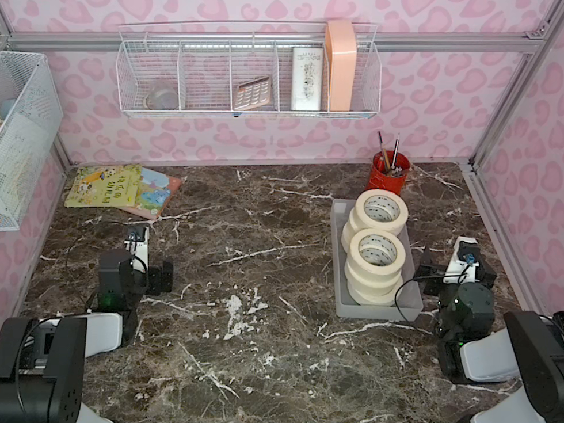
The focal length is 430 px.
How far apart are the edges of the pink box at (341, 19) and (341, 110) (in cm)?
18.4
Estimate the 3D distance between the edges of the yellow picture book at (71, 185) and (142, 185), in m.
0.200
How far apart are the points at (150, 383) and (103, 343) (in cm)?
27.1
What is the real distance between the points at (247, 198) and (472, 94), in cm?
64.1
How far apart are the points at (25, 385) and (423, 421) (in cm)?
69.4
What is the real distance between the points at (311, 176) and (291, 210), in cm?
13.3
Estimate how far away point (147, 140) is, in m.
1.219
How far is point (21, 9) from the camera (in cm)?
92.8
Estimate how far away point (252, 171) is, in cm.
122.4
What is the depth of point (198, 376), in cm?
86.1
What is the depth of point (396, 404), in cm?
82.7
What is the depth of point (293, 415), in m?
0.815
